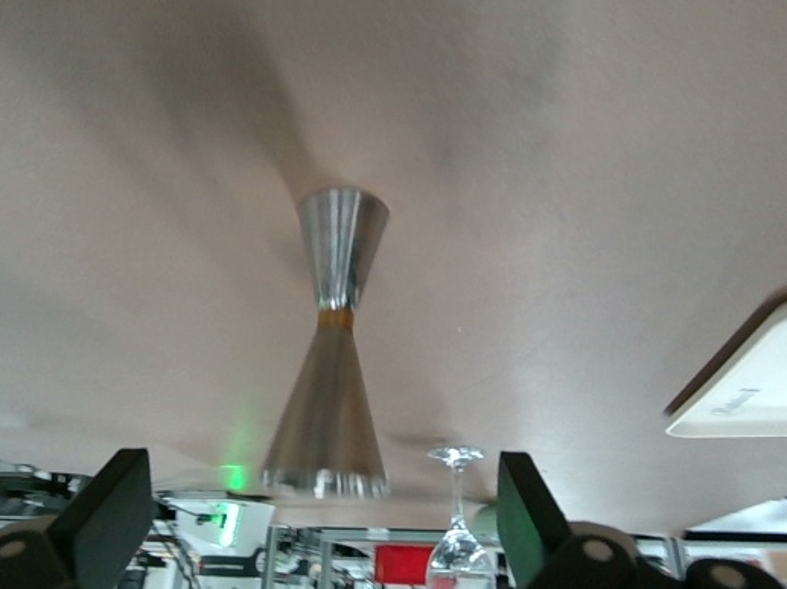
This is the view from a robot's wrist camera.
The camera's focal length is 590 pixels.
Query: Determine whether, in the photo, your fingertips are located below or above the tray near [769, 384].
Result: below
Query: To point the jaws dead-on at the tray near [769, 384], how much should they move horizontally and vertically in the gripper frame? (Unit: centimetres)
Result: right 31.6 centimetres, down 5.3 centimetres
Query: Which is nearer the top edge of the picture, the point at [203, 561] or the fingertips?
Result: the fingertips
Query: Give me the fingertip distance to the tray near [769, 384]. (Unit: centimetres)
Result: 42.0 centimetres
